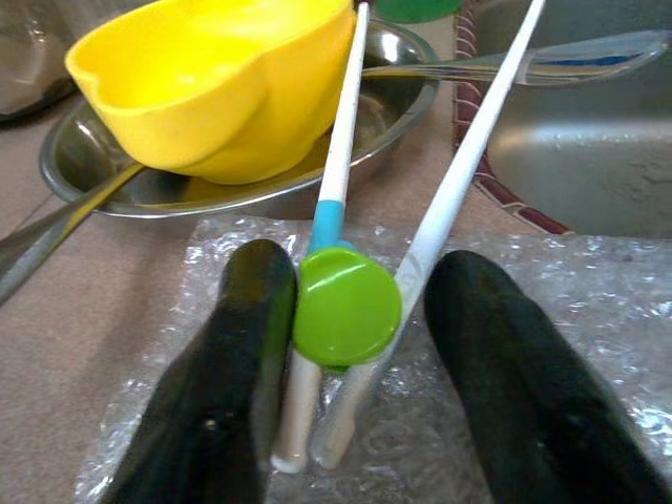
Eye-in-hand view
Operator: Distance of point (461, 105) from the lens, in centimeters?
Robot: 20.2 cm
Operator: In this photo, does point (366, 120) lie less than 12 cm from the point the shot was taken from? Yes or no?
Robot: no
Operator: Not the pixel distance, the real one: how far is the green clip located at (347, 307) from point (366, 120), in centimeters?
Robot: 12.0 cm
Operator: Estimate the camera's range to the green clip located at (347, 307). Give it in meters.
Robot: 0.089 m
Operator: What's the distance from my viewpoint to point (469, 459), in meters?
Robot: 0.083 m
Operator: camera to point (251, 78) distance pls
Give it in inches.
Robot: 4.7 in
